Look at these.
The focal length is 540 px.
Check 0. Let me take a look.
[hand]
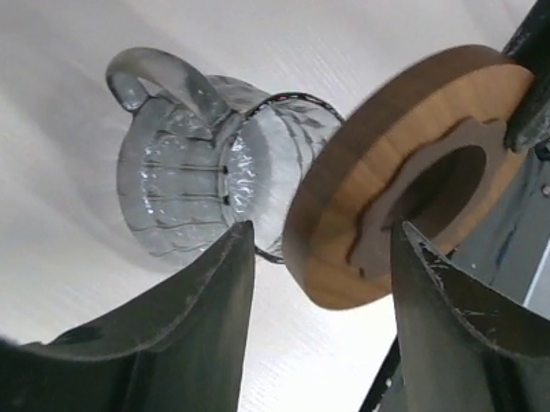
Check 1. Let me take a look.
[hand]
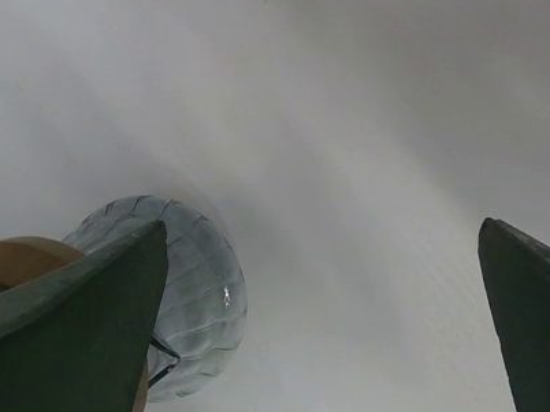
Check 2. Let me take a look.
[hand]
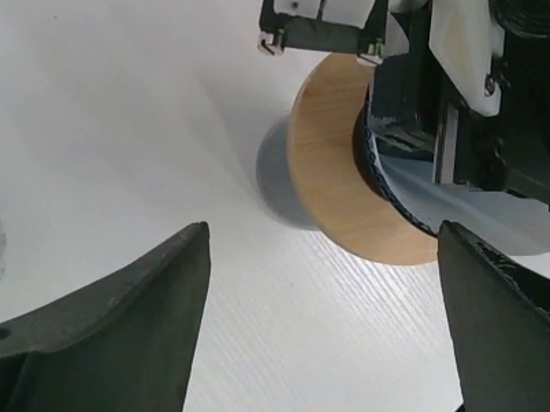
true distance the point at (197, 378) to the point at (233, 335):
35mm
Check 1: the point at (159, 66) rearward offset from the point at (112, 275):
182mm
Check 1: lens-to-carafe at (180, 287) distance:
251mm
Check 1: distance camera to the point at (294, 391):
295mm
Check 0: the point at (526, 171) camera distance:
498mm
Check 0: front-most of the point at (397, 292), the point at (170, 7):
the point at (397, 292)
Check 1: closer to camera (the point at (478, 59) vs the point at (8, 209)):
the point at (478, 59)
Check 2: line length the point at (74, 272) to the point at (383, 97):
272mm
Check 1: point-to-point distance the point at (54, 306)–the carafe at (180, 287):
158mm
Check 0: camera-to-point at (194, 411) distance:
86mm
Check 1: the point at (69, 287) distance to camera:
103mm
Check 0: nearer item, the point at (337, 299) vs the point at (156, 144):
the point at (337, 299)
